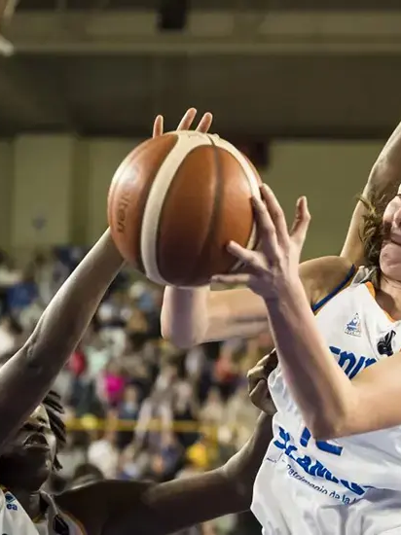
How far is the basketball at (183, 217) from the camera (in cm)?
204.3
